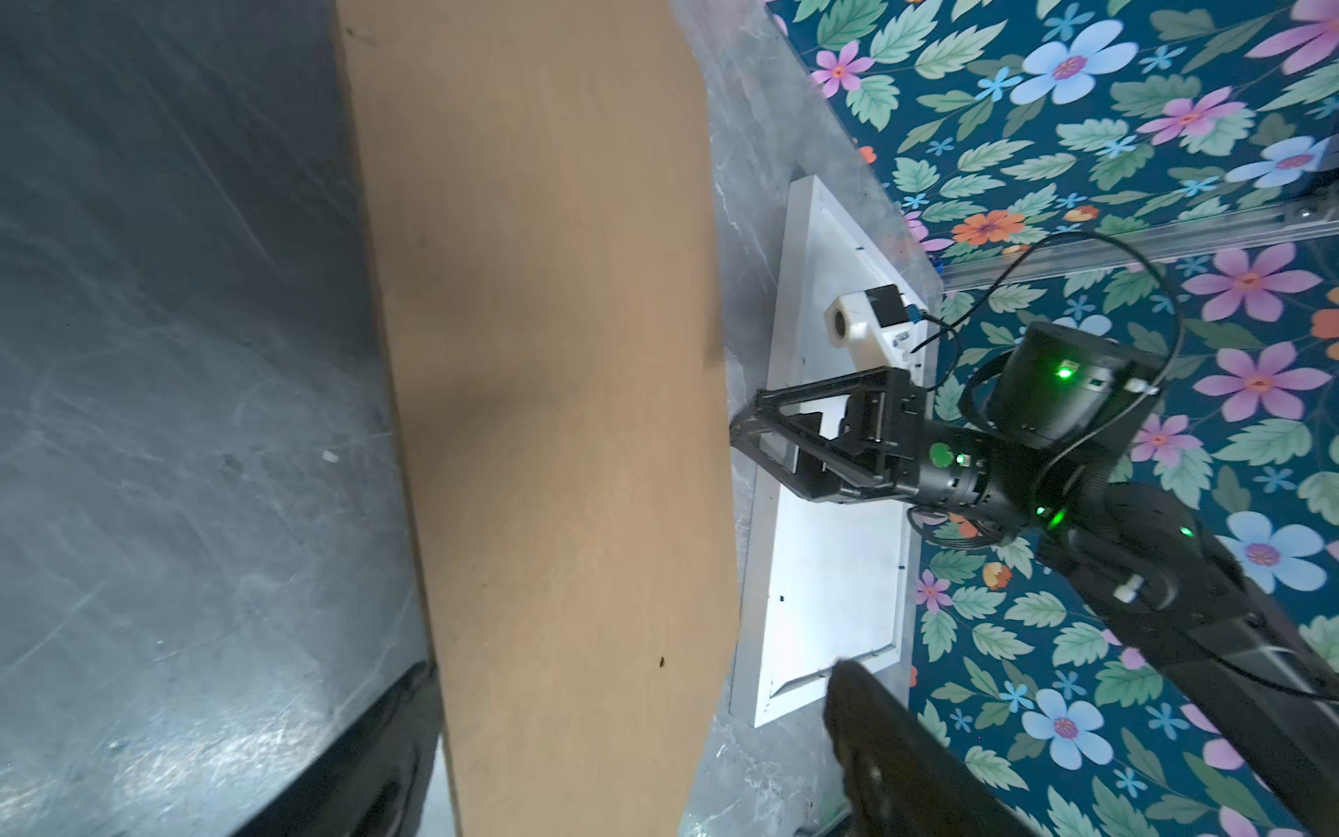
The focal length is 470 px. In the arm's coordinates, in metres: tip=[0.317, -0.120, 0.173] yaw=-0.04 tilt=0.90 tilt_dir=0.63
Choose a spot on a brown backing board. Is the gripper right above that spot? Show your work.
Brown backing board: pixel (527, 109)
Where the gripper would land: (522, 632)
Gap right in the image ~ 0.002 m
Gap up in the image ~ 0.137 m
Image right, in the arm's axes = (cos(yaw), sin(yaw)) = (cos(-0.04), sin(-0.04)) = (0.999, -0.040)
Image up, in the arm's axes = (-sin(yaw), cos(yaw)) = (0.040, 0.999)
Move = gap right * image right + gap up * image up = 0.002 * (0.999, -0.040) + 0.137 * (0.040, 0.999) = (0.007, 0.137) m
New position = tip + move = (0.317, -0.120) + (0.007, 0.137) = (0.324, 0.017) m
Distance to move = sqrt(0.007**2 + 0.137**2) = 0.137 m
Lined up (within 0.02 m)? 0.137 >= 0.02, so no
